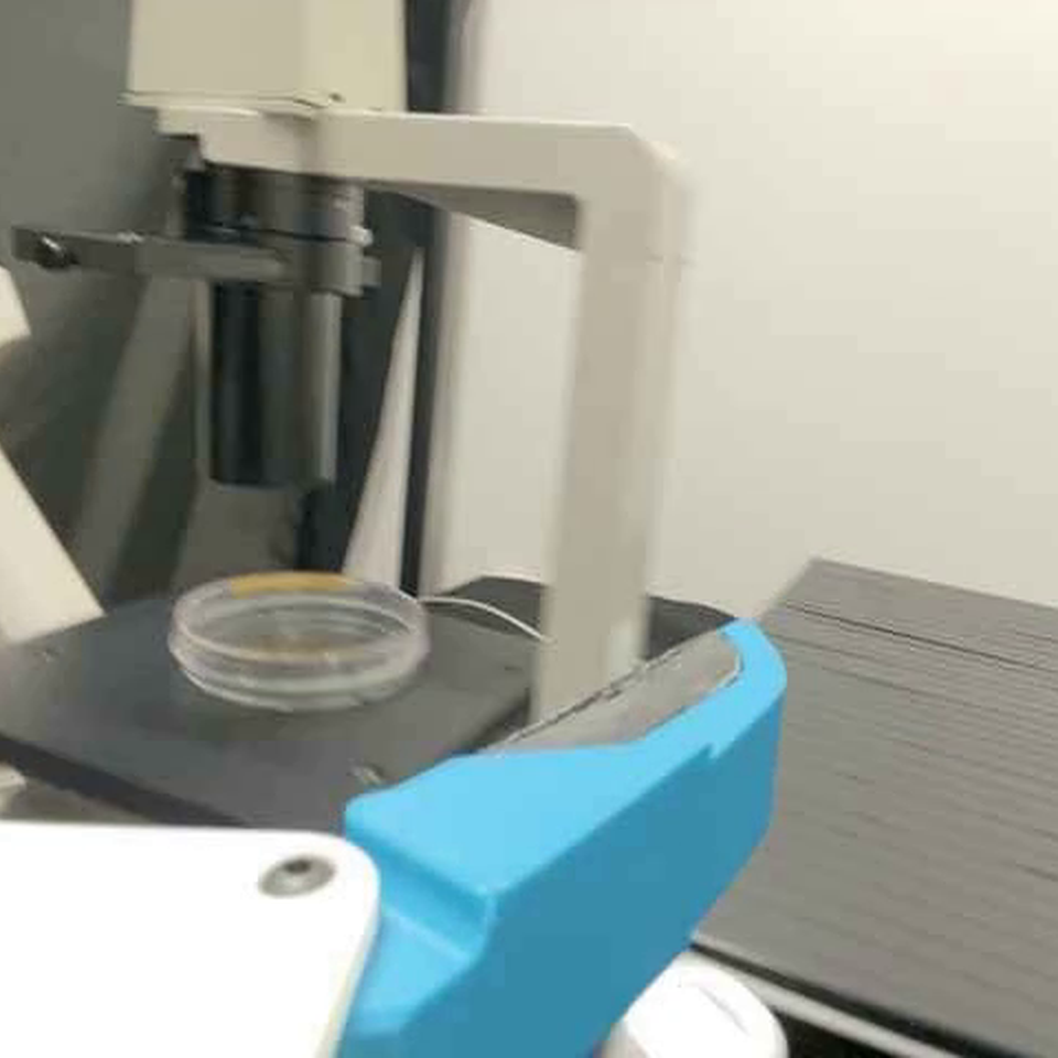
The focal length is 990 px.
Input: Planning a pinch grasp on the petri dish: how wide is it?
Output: To fit around the petri dish, the fingers should spread 8.7 cm.
